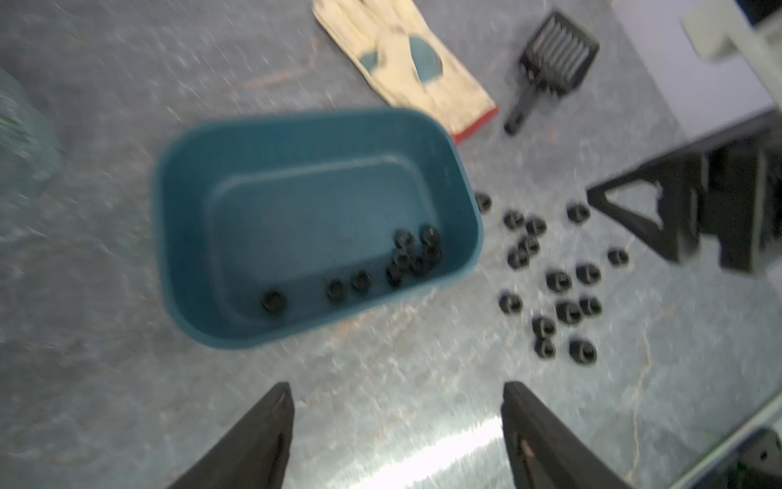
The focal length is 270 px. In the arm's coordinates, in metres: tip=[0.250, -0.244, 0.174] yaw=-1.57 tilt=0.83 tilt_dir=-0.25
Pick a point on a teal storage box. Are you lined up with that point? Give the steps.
Teal storage box: at (286, 197)
Where the gripper would land, going straight down: (345, 361)
Gap right in the image ≈ -0.067 m
Gap up in the image ≈ 0.143 m
Image right, in the arm's axes = (cos(yaw), sin(yaw)) = (cos(-1.57), sin(-1.57)) = (0.001, -1.000)
Image up, in the arm's axes = (-sin(yaw), cos(yaw)) = (1.000, 0.001)
Move = gap right × image right + gap up × image up = -0.067 × (0.001, -1.000) + 0.143 × (1.000, 0.001) = (0.143, 0.067) m
Target = tip + move = (0.250, -0.244) + (0.143, 0.067) = (0.393, -0.177) m
Length of the move = √(0.143² + 0.067²) = 0.158 m
Lined up (within 0.02 m)? 0.158 ≥ 0.02, so no
